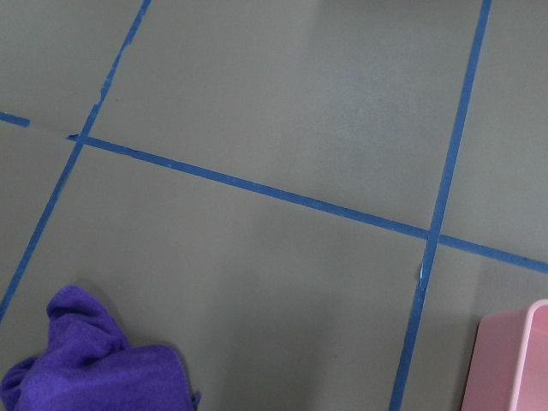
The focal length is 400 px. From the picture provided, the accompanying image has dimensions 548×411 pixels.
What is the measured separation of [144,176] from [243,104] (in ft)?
0.45

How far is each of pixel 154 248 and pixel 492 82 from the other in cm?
40.5

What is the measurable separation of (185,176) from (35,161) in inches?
7.06

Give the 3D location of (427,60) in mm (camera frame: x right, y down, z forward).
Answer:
(171, -161, 443)

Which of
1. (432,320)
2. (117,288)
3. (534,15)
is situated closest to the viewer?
(432,320)

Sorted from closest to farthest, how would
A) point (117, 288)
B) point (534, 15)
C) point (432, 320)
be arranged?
point (432, 320)
point (117, 288)
point (534, 15)

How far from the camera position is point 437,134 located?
0.42 m

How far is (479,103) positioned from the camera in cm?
42.5

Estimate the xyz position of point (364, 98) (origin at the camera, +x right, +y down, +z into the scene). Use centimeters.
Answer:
(9.9, -11.8, 43.8)

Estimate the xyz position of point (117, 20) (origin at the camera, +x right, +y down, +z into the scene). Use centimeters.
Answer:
(-19.7, -23.0, 49.5)

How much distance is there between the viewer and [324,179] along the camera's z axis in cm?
41.8

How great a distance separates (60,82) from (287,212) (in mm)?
322

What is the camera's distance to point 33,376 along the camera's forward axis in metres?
0.32

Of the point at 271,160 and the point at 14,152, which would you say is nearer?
the point at 271,160

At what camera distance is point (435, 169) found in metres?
0.41

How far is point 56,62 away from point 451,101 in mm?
469

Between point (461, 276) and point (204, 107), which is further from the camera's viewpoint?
point (204, 107)

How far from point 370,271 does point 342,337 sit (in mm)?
69

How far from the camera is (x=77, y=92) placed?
0.47 meters

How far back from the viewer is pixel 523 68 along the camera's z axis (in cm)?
43.1

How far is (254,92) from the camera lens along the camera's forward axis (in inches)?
17.81

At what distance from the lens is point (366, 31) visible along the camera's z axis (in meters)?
0.46
